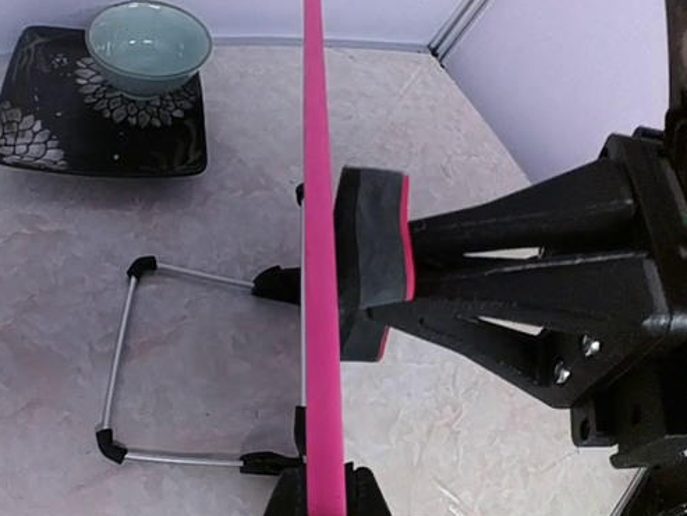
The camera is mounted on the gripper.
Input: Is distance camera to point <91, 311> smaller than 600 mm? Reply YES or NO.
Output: YES
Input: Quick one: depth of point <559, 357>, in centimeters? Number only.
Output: 13.8
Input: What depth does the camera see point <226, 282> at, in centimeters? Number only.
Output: 38.9
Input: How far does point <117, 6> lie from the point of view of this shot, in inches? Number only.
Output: 15.6
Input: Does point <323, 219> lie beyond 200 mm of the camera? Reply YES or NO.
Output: NO
